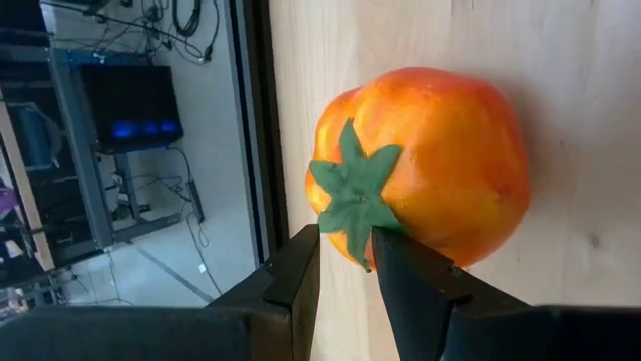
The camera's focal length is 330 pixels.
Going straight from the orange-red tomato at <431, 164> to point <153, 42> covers 2445 millimetres.
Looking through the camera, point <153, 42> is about 2071 millimetres away.
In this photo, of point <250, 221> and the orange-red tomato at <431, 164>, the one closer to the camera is the orange-red tomato at <431, 164>.
